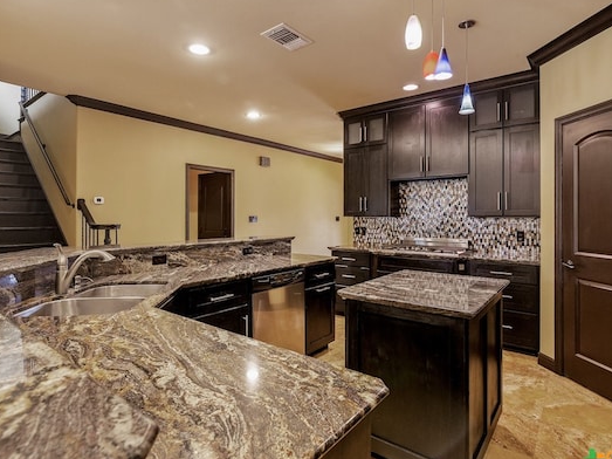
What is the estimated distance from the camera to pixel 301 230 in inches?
297

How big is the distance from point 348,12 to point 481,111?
215 cm

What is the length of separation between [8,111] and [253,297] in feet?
22.8

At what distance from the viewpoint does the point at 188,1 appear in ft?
7.98

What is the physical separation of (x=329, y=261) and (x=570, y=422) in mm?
2178

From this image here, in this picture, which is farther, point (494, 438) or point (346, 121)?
point (346, 121)

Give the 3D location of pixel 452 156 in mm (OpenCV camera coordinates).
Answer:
(1692, -842, 4145)

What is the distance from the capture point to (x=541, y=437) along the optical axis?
2.17 meters

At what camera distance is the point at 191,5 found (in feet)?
8.11

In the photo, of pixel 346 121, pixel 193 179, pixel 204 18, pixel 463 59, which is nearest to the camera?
pixel 204 18

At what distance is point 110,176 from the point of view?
4651 millimetres

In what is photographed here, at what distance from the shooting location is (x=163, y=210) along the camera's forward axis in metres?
5.22

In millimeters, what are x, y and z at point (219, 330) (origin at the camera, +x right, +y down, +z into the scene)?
(-325, 382, 1358)

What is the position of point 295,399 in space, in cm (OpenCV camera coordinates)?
(-2, 40, 84)

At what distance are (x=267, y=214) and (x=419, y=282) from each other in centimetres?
477

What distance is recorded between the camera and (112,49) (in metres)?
3.13

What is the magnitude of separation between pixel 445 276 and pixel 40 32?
3575 mm

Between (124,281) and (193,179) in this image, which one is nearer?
(124,281)

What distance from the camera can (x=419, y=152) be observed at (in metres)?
4.39

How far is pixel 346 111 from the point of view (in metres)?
4.93

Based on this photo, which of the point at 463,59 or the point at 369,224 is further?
the point at 369,224

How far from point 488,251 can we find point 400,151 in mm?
1587

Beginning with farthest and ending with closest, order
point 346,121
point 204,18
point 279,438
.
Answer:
point 346,121 → point 204,18 → point 279,438
